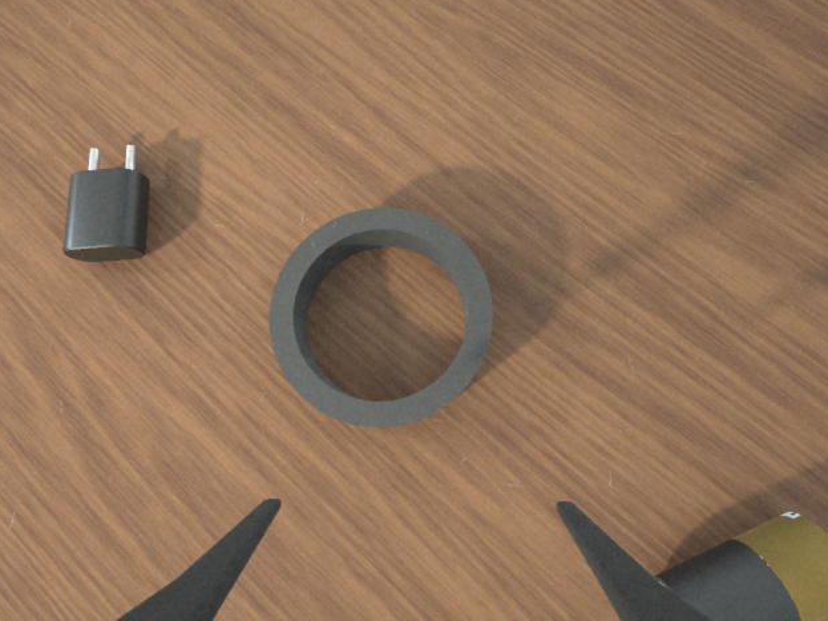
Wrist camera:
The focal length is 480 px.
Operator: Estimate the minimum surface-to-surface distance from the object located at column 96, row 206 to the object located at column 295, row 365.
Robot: 7.5 cm.
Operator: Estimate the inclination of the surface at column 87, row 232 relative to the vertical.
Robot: 90°.
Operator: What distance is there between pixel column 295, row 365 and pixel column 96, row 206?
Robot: 12.7 cm.
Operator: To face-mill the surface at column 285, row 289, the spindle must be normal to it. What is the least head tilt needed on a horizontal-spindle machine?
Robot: 90°.
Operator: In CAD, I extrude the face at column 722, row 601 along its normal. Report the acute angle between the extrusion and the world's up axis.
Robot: 28°.
